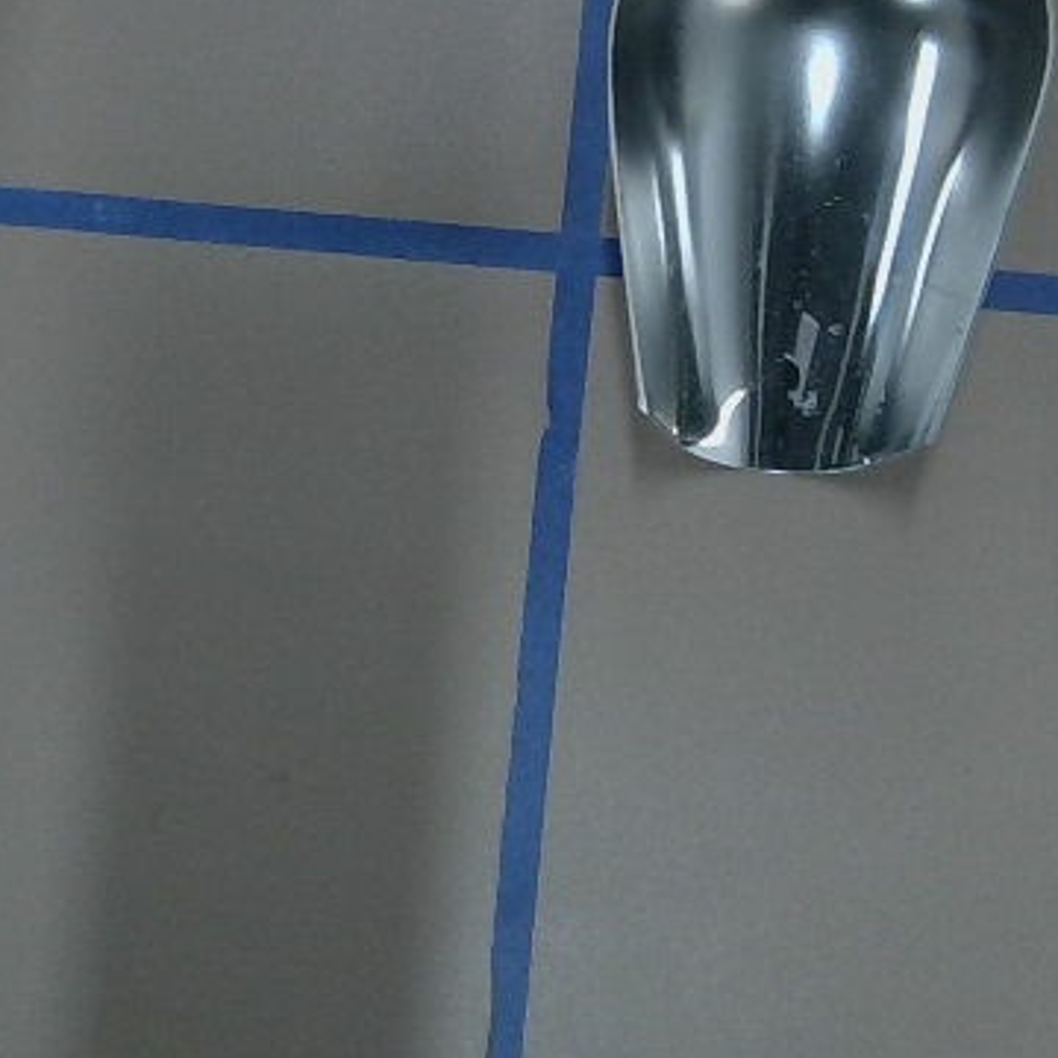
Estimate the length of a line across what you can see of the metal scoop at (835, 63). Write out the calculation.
Actual size ≈ 9.5 cm
Edge pixels: (609, 63), (1047, 63)
Size in pixels = 1047 − 609 = 438 px
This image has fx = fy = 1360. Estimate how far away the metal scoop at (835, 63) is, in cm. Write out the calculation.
Depth = focal length × actual size ÷ size in pixels = 1360 × 9.5 ÷ 438 = 29.5 cm
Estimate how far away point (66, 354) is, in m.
0.348
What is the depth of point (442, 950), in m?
0.338
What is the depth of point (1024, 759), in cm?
33.1
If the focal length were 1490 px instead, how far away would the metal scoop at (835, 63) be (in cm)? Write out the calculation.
Depth = focal length × actual size ÷ size in pixels = 1490 × 9.5 ÷ 438 = 32.3 cm
